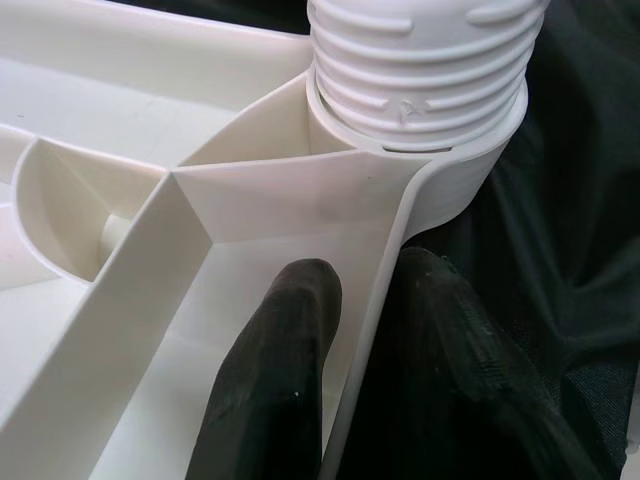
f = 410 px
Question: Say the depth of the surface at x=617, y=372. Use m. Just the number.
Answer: 0.098

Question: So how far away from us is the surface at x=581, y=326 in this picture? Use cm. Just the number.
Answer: 10.1

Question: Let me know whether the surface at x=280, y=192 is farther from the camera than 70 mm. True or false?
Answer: true

